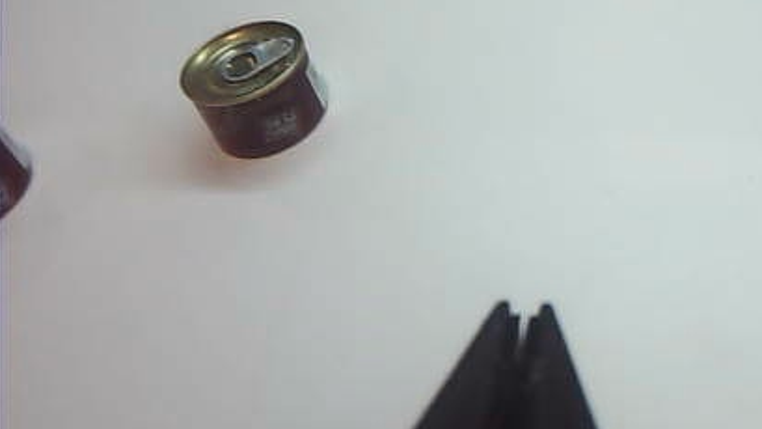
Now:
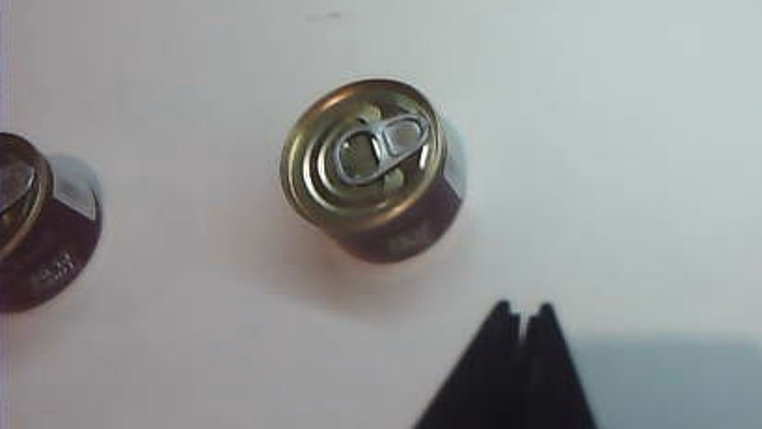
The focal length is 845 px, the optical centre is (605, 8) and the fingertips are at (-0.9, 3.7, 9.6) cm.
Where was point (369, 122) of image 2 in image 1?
[249, 47]
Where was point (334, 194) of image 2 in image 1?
[223, 85]
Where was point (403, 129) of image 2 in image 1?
[275, 46]
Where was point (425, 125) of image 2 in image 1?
[292, 42]
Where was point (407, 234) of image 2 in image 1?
[278, 115]
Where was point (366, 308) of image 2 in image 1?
[247, 186]
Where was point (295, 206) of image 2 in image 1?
[189, 93]
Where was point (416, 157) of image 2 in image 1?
[284, 58]
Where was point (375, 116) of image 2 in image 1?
[254, 44]
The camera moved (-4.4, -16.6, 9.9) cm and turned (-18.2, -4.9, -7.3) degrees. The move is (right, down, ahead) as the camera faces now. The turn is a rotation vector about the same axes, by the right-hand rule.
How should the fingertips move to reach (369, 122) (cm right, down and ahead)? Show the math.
In image 1: (249, 47)
Lens distortion: small
With the camera's turn undone = (249, 47) rotated by (18.2, 4.9, 7.3) degrees = (333, -266)
Parallax in y = -266 - 122 = -388 px
Pixels from centre = -266 - 8 = -274 px
Depth = (focal length * move down - pixels from centre * move ahead) / parallax = (845 * (-16.6) - (-274) * 9.9) / (-388) = (-14027 - (-2712.6)) / (-388) = -11314.4 / (-388) = 29.2 cm
Right of the camera = (x - centre x) * depth / focal length = (369 - 605) * 29.2 / 845 = -8.2 cm
Down from the camera = (y - centre y) * depth / focal length = (122 - 8) * 29.2 / 845 = 3.9 cm
Offset = (right, down, depth) - fingertips = (-8.2, 3.9, 29.2) - (-0.9, 3.7, 9.6) = (-7.3, 0.2, 19.6) cm
Would the fingertips close on that exact spot? no
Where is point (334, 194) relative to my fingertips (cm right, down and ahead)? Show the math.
In image 1: (223, 85)
Lens distortion: small
With the camera's turn undone = (223, 85) rotated by (18.2, 4.9, 7.3) degrees = (308, -230)
Parallax in y = -230 - 194 = -424 px
Pixels from centre = -230 - 8 = -238 px
Depth = (focal length * move down - pixels from centre * move ahead) / parallax = (845 * (-16.6) - (-238) * 9.9) / (-424) = (-14027 - (-2356.2)) / (-424) = -11670.8 / (-424) = 27.5 cm
Right of the camera = (x - centre x) * depth / focal length = (334 - 605) * 27.5 / 845 = -8.8 cm
Down from the camera = (y - centre y) * depth / focal length = (194 - 8) * 27.5 / 845 = 6.1 cm
Offset = (right, down, depth) - fingertips = (-8.8, 6.1, 27.5) - (-0.9, 3.7, 9.6) = (-7.9, 2.4, 17.9) cm
Would the fingertips close on that exact spot? no
